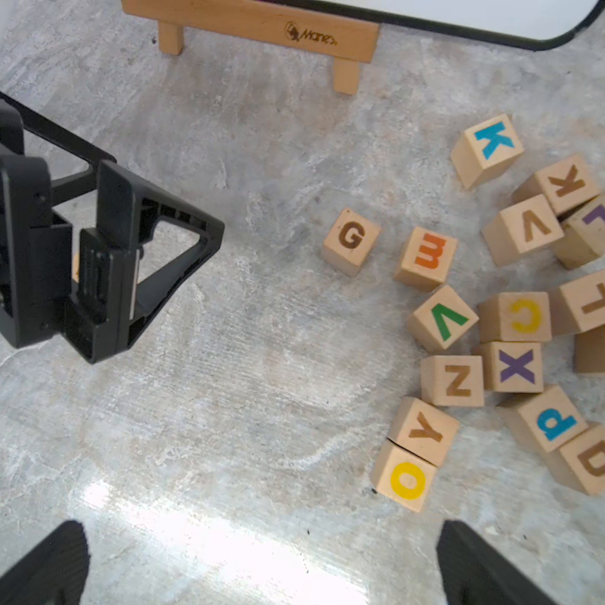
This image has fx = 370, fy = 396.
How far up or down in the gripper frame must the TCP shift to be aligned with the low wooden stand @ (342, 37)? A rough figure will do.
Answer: 14 cm up.
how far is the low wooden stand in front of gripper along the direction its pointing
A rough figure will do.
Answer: Approx. 24 cm.
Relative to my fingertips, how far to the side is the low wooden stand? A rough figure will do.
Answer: 4 cm right.
